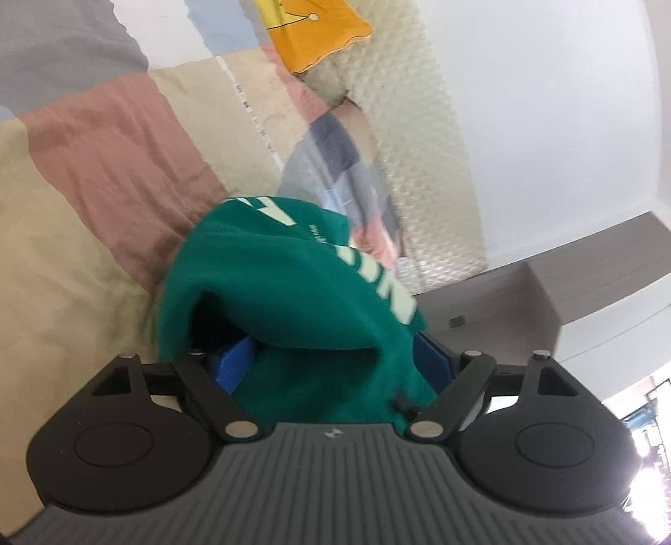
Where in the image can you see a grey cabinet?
[545,285]

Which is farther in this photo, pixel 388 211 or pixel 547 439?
pixel 388 211

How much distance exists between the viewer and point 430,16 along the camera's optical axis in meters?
0.900

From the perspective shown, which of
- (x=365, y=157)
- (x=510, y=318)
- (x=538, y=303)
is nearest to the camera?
(x=365, y=157)

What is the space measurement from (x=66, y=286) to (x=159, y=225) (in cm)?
10.7

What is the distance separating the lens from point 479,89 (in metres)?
1.073

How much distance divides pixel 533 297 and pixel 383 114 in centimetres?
128.6

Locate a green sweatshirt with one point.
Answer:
(289, 293)

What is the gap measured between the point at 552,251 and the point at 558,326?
491 millimetres

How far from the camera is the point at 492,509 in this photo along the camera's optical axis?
36 millimetres

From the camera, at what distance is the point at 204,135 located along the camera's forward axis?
1.132 feet

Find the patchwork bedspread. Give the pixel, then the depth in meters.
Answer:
(105, 167), 0.184 meters

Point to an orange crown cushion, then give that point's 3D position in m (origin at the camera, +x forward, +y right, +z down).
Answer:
(318, 37), at (0.795, -0.053, -0.701)

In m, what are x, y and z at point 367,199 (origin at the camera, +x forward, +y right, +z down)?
(0.939, 0.097, -0.193)

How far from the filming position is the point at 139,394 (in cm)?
6.6

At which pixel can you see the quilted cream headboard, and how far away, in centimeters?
[419, 146], 117.6 centimeters

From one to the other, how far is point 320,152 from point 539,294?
137.2 centimetres

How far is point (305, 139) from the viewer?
2.372 ft

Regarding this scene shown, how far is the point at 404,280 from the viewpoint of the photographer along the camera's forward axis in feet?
5.157

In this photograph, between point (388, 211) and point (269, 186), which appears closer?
point (269, 186)

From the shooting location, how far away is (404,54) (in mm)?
954

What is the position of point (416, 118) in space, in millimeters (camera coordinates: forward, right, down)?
(1109, 315, -564)
